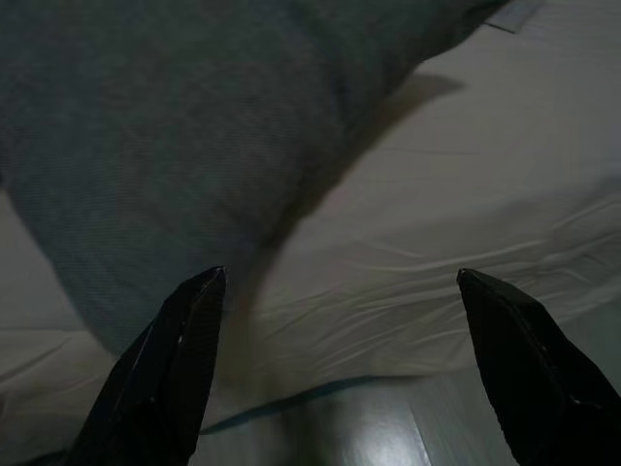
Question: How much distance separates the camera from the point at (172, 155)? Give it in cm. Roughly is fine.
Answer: 15 centimeters

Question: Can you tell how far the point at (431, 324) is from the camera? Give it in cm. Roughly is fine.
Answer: 36 centimeters

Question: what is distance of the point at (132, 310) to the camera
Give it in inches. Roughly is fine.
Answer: 6 inches

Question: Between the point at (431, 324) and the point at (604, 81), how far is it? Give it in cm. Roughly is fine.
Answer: 26 centimeters

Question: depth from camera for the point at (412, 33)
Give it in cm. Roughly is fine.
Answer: 20 centimeters

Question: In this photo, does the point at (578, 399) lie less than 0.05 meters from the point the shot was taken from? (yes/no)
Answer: no

